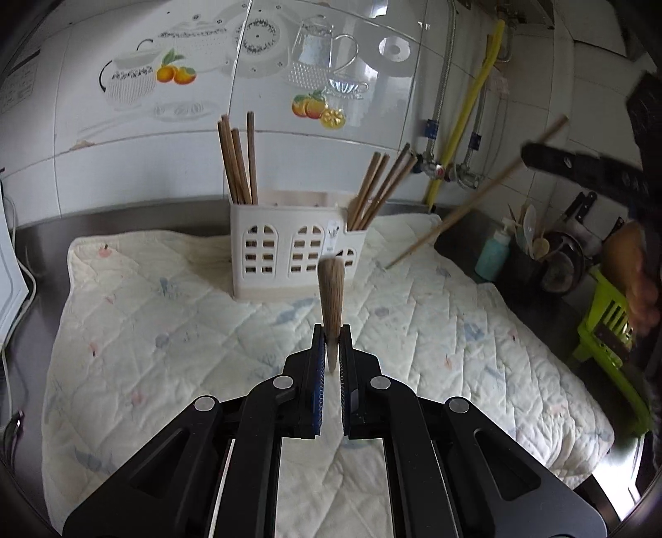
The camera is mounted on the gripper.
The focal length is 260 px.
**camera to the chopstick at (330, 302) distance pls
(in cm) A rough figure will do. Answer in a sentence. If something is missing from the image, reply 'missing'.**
That's 14 centimetres.

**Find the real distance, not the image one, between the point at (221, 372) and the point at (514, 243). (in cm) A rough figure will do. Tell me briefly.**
roughly 63 centimetres

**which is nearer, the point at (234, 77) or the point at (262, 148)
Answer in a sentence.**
The point at (234, 77) sits closer.

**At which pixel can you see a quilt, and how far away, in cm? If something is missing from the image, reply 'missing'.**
(166, 323), 27 centimetres

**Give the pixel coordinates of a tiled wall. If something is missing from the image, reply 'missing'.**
(290, 62)

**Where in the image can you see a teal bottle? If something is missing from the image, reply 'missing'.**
(492, 255)

